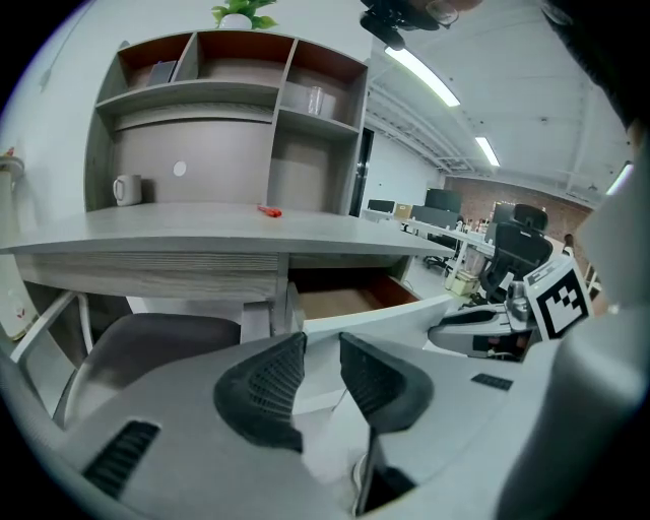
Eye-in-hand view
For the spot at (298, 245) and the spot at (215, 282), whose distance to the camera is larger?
the spot at (215, 282)
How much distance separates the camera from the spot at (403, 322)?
136 mm
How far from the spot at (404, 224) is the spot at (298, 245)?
3213 mm
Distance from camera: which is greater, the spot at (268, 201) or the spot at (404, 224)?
the spot at (404, 224)
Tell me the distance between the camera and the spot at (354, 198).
3384 mm
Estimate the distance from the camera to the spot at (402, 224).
2913 mm
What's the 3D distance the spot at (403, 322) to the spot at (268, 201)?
506 mm
